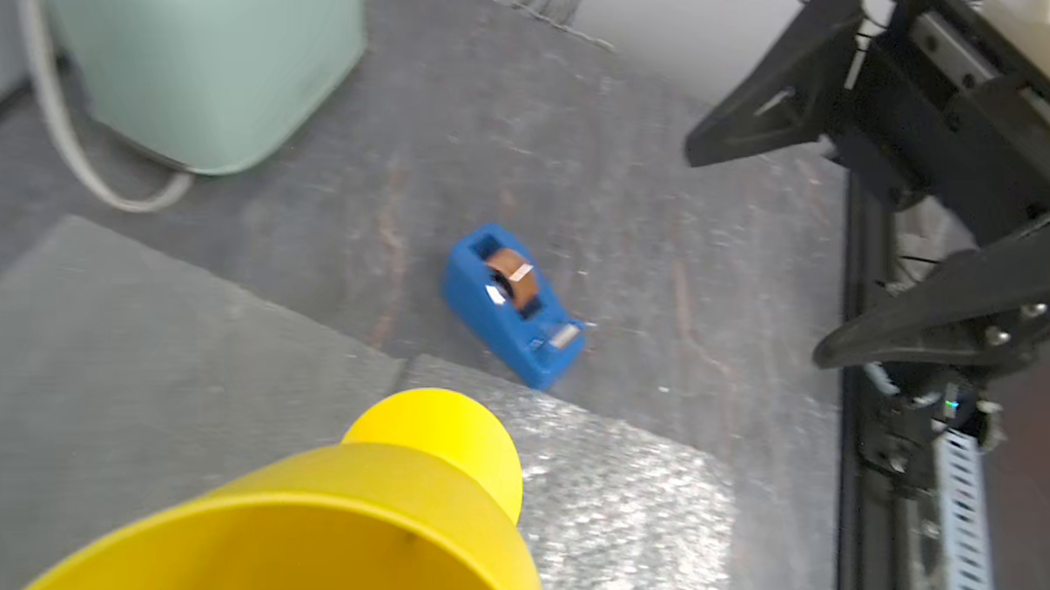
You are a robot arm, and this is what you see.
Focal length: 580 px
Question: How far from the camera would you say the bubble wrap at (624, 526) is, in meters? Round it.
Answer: ~0.41 m

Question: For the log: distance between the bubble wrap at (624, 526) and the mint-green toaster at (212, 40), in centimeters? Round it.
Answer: ~40 cm

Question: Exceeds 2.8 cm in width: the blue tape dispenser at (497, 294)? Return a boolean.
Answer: true

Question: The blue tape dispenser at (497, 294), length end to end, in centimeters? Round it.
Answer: ~12 cm

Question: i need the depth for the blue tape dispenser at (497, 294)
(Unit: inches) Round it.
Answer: ~17 in

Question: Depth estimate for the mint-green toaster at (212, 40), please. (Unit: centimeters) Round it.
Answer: ~37 cm

